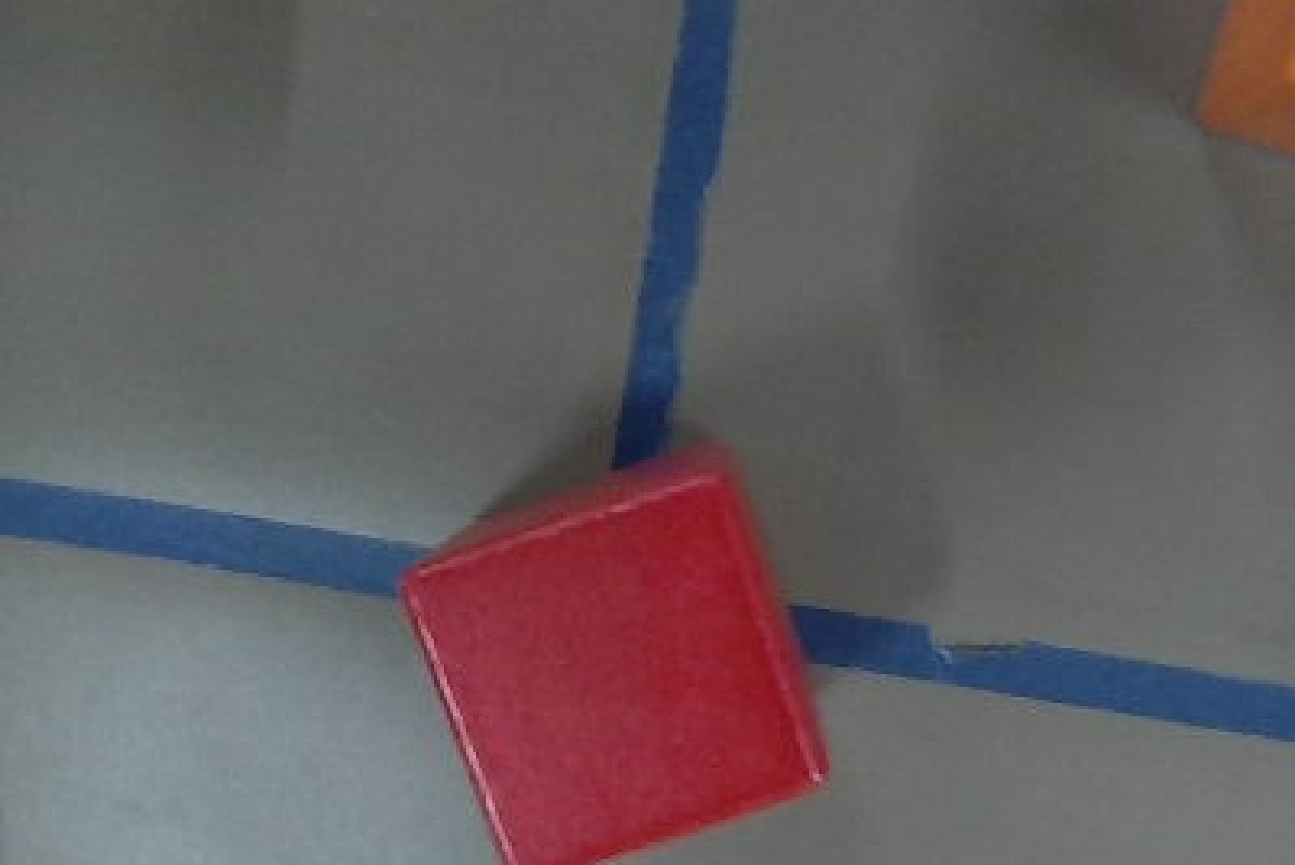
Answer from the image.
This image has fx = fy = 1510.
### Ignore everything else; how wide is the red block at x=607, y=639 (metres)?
0.049 metres

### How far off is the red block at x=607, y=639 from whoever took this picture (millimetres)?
212 millimetres

